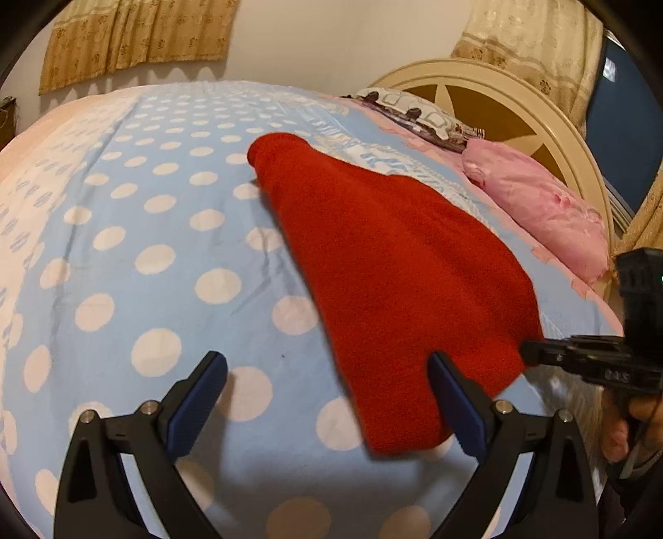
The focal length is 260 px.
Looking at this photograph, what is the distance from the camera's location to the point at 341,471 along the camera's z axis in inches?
3.97

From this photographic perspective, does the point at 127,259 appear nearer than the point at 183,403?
No

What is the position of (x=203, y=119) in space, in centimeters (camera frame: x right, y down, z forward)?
(-21.9, -30.0, 35.5)

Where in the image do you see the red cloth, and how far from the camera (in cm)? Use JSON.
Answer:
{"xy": [398, 265], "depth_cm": 13.8}

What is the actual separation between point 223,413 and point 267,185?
0.174m

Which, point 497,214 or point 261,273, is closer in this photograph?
point 261,273

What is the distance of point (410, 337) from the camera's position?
0.386 ft

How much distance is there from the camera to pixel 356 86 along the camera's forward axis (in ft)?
4.820

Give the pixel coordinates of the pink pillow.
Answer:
(543, 211)

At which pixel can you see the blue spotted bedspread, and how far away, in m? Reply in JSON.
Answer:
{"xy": [137, 232], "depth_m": 0.161}

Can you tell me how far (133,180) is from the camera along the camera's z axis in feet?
0.654

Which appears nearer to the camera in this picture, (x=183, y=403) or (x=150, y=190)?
(x=183, y=403)

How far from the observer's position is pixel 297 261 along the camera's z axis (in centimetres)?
18.9

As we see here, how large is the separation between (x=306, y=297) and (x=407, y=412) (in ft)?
0.322

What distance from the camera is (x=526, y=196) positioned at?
1.533 feet

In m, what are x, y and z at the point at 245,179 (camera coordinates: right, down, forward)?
(-0.083, -0.111, 0.246)

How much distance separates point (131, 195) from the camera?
18.5 cm

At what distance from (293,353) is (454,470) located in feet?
0.412

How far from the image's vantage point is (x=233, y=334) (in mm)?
137

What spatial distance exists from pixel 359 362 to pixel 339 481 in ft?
0.208
